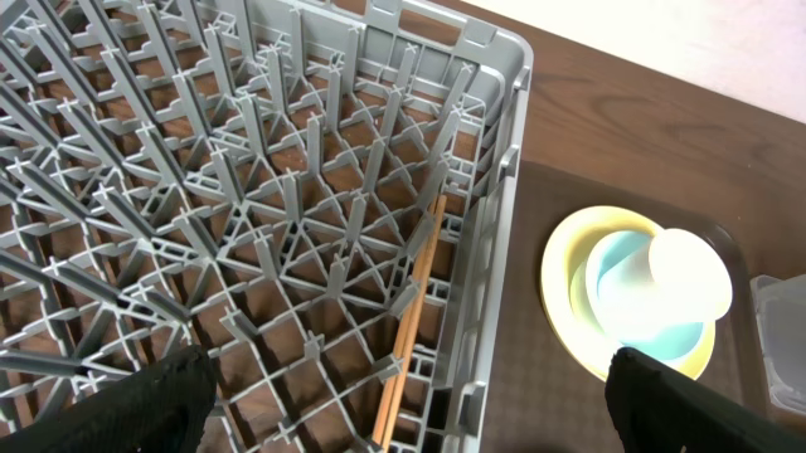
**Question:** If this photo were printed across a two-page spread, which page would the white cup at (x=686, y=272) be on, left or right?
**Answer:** right

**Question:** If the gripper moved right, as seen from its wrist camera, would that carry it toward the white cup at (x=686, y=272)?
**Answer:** yes

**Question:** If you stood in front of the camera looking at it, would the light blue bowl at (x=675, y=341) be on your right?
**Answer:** no

